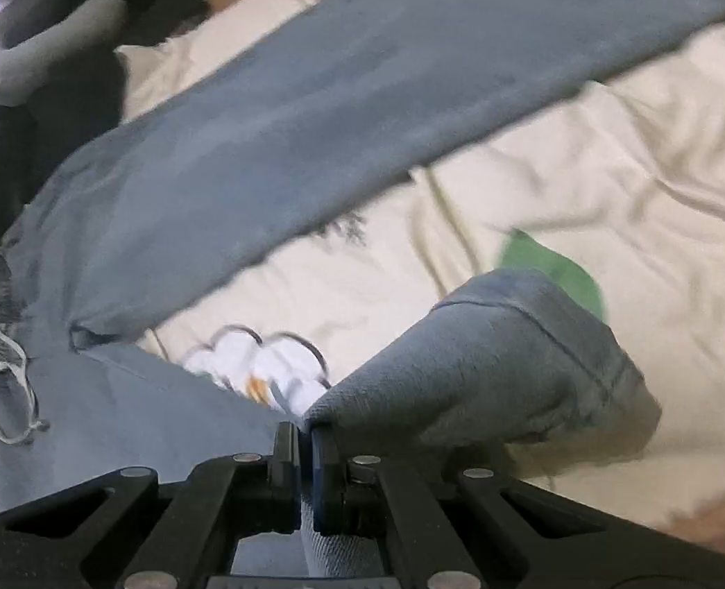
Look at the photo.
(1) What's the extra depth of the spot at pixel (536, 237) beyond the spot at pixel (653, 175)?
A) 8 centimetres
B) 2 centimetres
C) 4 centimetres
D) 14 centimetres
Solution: C) 4 centimetres
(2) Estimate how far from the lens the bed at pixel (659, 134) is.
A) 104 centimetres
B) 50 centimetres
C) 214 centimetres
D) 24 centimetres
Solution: D) 24 centimetres
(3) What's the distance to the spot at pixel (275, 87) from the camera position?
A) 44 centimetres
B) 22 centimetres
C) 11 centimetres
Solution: A) 44 centimetres
